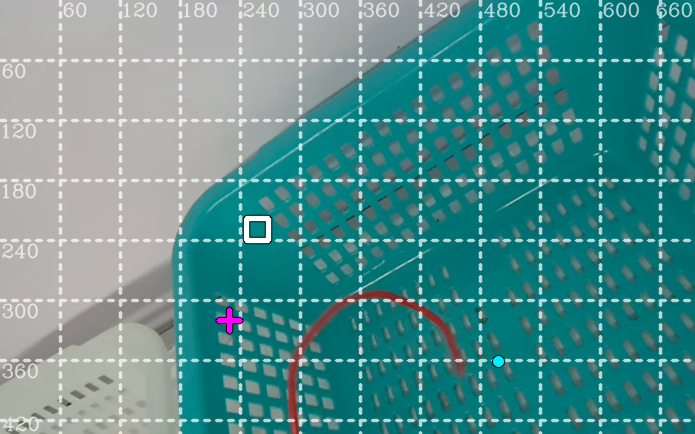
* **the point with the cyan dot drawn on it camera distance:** 28.8 cm
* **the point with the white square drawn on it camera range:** 30.2 cm
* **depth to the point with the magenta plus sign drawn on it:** 27.7 cm
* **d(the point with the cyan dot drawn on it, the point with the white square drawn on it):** 14.1 cm
